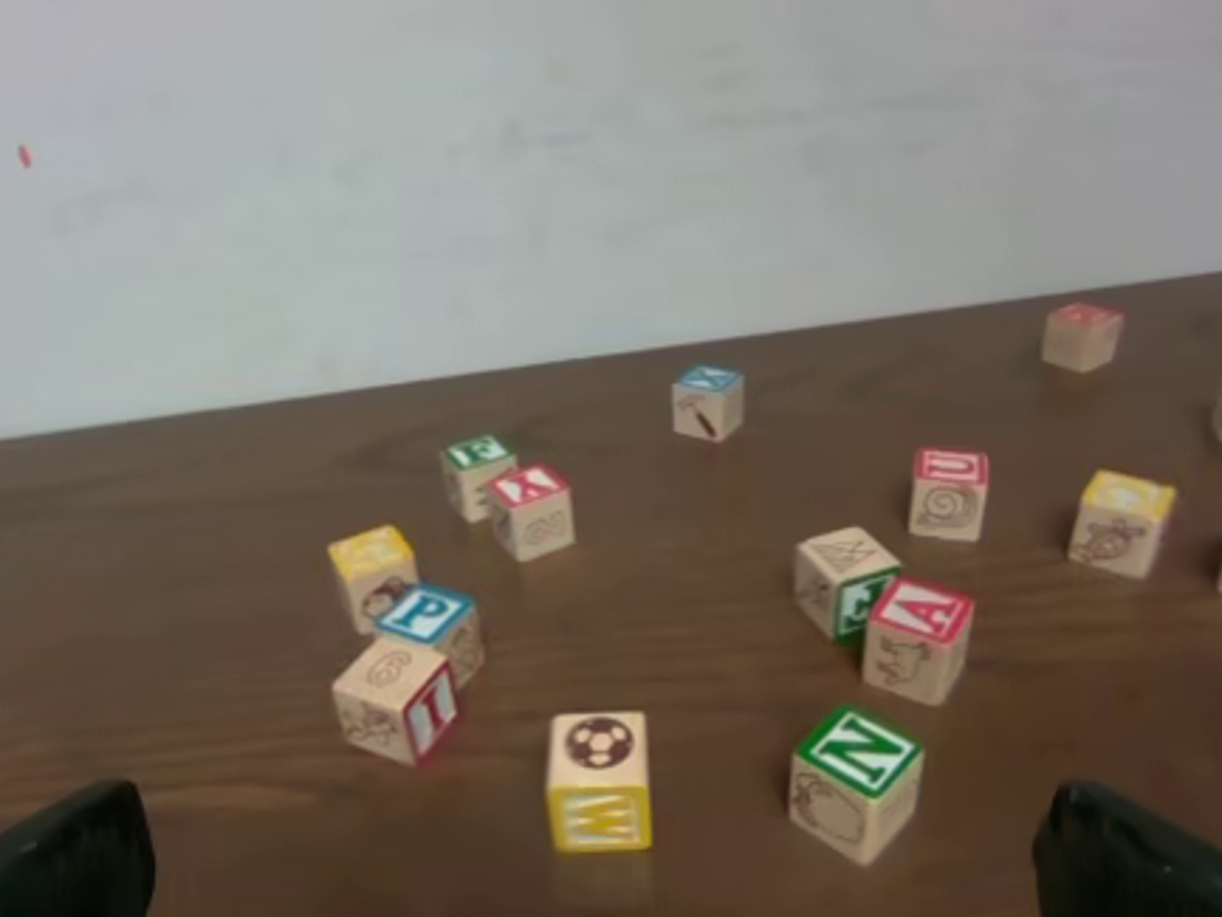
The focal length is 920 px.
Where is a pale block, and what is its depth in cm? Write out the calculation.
Pixel: (599, 805)
Opposite edges: (599, 715), (599, 850)
Span in pixels = 850 − 715 = 135 px
Physical span ≈ 4.1 cm
Depth = focal length × physical span ÷ span in pixels = 920 × 4.1 ÷ 135 = 27.9 cm
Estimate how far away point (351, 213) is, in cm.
55.4
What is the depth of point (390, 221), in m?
0.559
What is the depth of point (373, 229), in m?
0.561
